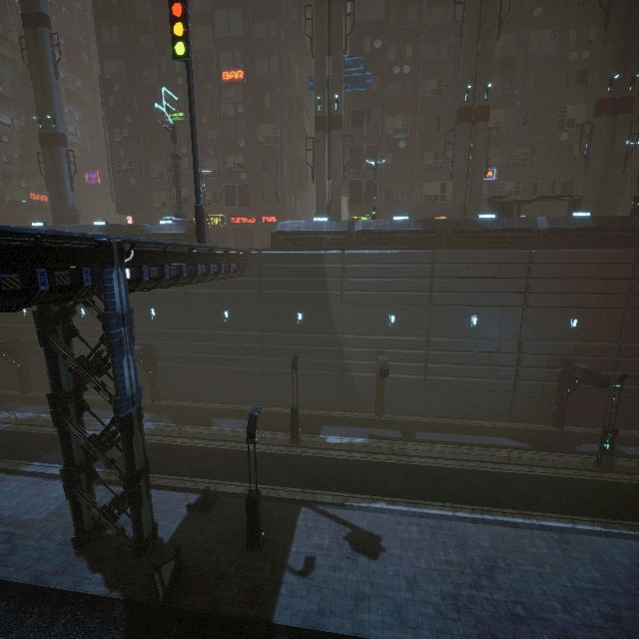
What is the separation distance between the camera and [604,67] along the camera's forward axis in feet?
71.3

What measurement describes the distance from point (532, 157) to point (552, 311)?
16830 millimetres

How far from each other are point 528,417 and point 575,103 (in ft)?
89.9

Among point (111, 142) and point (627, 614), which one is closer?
point (627, 614)

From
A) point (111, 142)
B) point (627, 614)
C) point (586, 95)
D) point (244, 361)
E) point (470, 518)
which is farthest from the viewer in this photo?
point (111, 142)

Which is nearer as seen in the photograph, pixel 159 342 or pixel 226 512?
pixel 226 512

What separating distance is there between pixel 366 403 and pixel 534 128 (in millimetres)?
28634

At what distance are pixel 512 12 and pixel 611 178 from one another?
17.5m

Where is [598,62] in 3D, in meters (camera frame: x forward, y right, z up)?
(26.70, 23.32, 21.49)

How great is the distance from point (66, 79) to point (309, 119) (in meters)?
55.9

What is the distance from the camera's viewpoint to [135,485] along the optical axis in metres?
11.8

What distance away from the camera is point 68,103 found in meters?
63.3

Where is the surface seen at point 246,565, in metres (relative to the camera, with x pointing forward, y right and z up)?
(12.12, -2.78, -9.34)

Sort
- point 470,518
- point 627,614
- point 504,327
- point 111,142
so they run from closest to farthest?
point 627,614 → point 470,518 → point 504,327 → point 111,142

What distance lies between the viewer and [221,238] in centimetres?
3475

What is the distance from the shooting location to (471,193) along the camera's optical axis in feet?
79.3

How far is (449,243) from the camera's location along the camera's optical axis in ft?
70.4

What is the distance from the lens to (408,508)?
14.9 m

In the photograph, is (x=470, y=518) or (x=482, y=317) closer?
(x=470, y=518)

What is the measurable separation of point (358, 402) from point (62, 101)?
252 ft

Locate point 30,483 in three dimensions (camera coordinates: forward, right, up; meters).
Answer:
(16.55, -14.97, -8.51)

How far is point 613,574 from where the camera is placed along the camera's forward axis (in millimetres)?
11766

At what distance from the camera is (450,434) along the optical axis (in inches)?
830
